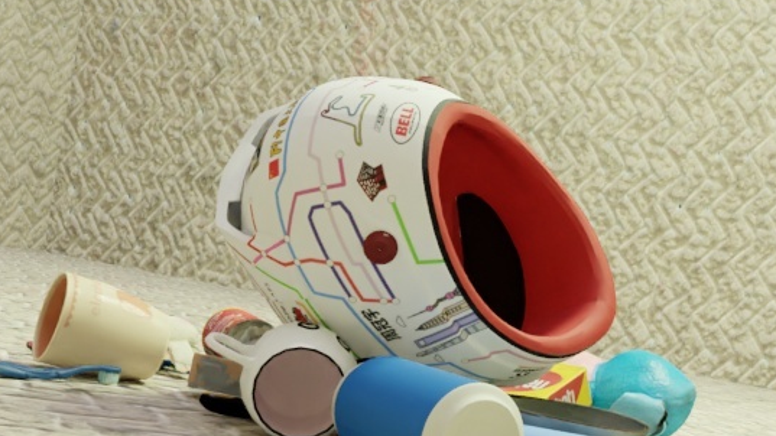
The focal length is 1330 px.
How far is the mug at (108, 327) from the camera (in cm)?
119.7
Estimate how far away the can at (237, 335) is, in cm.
138.6
